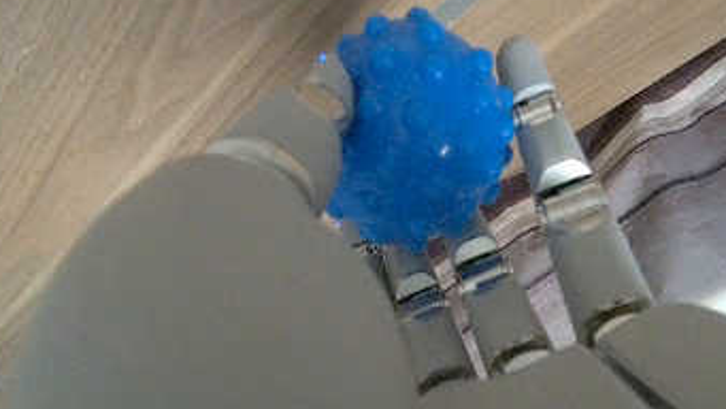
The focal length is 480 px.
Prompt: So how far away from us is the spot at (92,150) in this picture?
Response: ~27.4 cm

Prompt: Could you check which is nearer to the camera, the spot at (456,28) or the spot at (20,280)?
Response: the spot at (456,28)

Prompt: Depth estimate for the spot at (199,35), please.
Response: ~23.3 cm

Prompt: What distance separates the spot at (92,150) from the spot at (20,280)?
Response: ~15.7 cm

